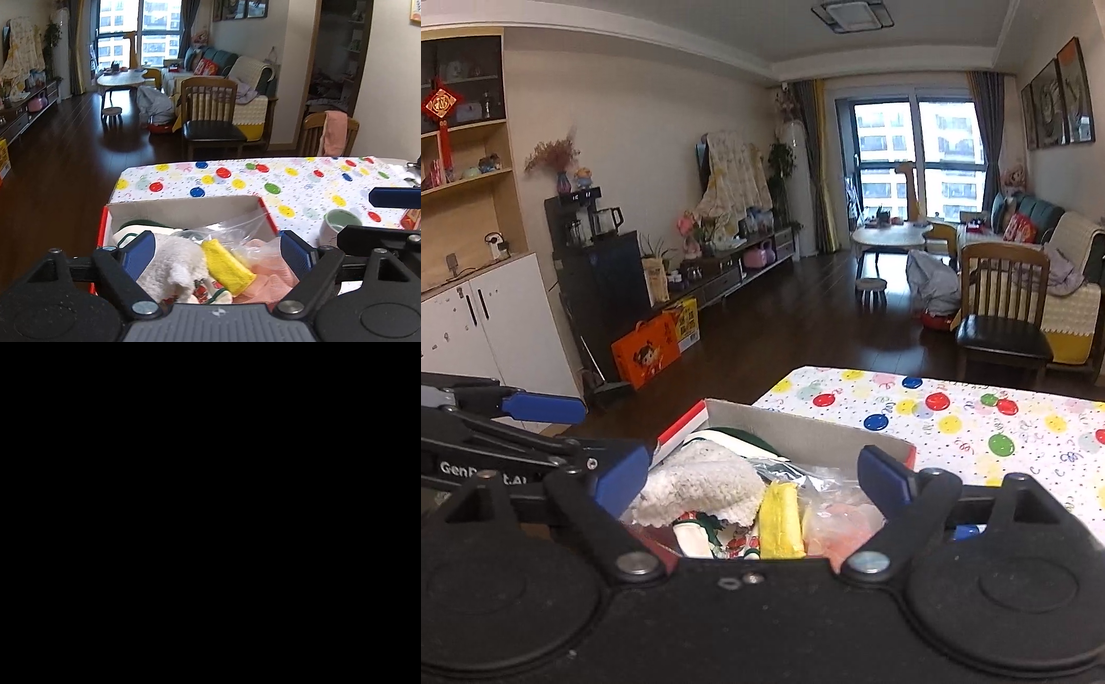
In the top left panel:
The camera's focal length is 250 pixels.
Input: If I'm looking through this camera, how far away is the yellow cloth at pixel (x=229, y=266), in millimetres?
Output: 320 millimetres
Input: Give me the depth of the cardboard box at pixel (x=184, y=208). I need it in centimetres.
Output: 42.7 centimetres
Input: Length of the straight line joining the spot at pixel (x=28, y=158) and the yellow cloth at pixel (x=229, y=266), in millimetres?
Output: 2640 millimetres
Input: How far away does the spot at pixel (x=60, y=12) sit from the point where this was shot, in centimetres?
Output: 311.1 centimetres
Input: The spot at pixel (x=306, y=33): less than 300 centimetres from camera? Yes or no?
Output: Yes
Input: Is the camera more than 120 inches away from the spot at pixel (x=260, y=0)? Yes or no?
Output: No
